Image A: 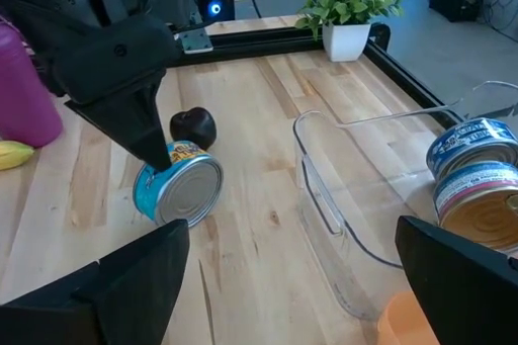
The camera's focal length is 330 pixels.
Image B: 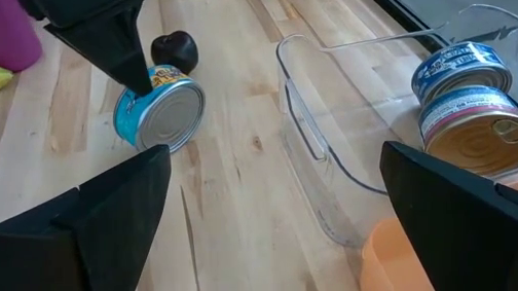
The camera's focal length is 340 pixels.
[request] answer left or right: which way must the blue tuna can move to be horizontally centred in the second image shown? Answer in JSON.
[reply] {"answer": "right"}
